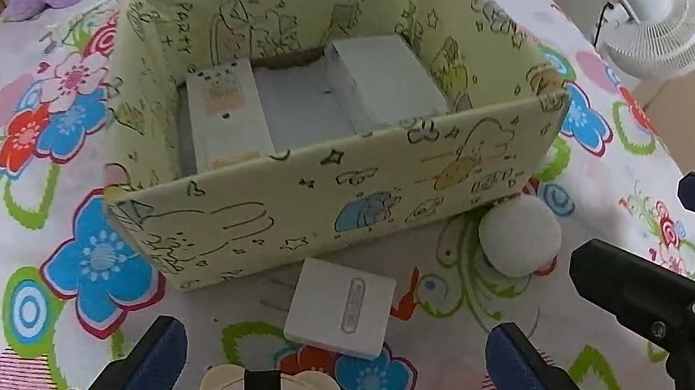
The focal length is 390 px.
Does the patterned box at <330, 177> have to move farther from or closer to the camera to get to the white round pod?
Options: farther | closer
farther
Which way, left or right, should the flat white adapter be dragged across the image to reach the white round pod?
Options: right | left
right
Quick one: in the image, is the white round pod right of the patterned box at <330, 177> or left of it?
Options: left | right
right
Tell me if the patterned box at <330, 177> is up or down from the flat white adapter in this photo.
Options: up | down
up
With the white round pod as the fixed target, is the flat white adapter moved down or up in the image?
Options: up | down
up
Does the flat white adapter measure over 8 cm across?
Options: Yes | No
No
